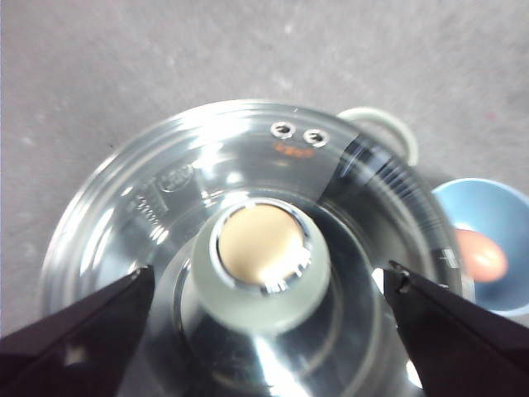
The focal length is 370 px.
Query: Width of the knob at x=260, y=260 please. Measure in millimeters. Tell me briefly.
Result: The real width of the knob at x=260, y=260 is roughly 38 mm.
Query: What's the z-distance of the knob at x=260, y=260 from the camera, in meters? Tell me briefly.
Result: The knob at x=260, y=260 has a depth from the camera of 0.164 m.
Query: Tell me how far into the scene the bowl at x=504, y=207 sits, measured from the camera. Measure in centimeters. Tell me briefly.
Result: The z-distance from the camera to the bowl at x=504, y=207 is 34.0 cm.
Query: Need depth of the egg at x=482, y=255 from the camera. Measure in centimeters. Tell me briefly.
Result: The egg at x=482, y=255 is at a depth of 32.7 cm.
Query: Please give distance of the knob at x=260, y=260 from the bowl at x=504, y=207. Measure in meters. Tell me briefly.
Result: Between the knob at x=260, y=260 and the bowl at x=504, y=207, the distance is 0.279 m.
